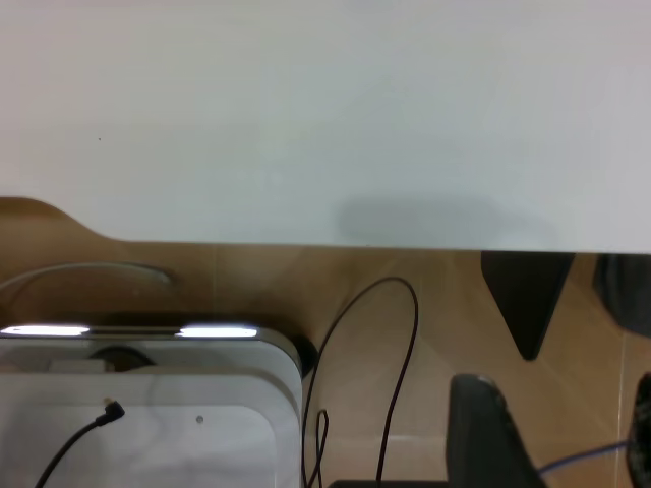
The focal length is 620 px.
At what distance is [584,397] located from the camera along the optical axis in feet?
2.91

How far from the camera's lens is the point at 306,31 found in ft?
1.23

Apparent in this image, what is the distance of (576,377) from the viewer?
887mm

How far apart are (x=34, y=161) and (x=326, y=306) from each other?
0.55 m

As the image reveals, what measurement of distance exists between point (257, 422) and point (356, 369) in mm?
320

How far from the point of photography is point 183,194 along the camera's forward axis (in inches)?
15.16

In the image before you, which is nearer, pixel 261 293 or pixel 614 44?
pixel 614 44

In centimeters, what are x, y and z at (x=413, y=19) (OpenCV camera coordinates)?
(5.7, -13.9, 37.7)

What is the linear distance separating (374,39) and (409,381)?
609mm

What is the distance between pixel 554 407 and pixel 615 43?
0.63 m

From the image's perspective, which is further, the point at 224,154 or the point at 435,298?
the point at 435,298

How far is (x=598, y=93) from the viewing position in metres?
0.39

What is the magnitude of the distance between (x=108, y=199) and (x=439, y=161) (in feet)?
0.68

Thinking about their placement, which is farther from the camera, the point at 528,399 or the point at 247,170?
the point at 528,399

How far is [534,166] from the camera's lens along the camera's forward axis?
390 millimetres

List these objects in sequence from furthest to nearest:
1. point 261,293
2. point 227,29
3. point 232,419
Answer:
1. point 261,293
2. point 232,419
3. point 227,29

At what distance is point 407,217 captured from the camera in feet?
1.28

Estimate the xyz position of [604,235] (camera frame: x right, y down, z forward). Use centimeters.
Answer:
(18.1, -0.9, 39.6)

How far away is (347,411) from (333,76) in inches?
24.20

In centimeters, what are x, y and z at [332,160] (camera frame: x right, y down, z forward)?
(0.8, -5.6, 38.5)

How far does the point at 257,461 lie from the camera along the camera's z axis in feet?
1.94

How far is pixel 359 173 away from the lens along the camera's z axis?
1.268 ft

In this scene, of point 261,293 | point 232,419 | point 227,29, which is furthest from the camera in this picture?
point 261,293
